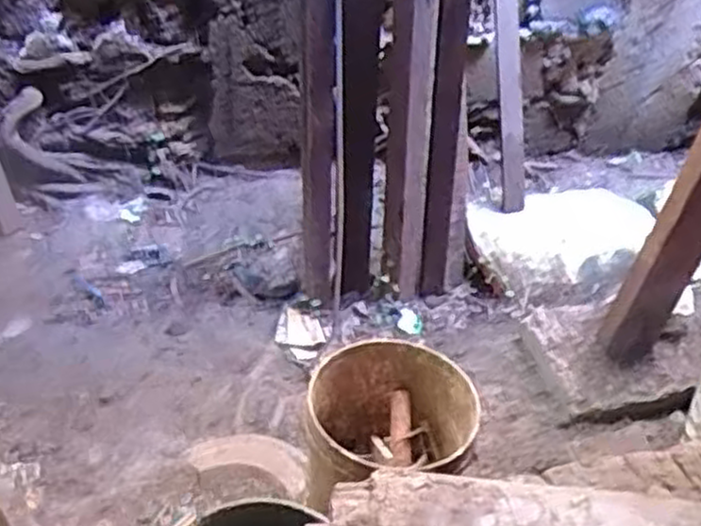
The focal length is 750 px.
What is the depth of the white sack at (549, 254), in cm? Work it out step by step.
Edges: (470, 241), (654, 220)
Real size ≈ 43.9 cm
Apparent size = √((654 − 470)² + (241 − 220)²) = 185 px
Distance from the camera = focal length × real size ÷ apparent size = 750 × 43.9 ÷ 185 = 178.0 cm
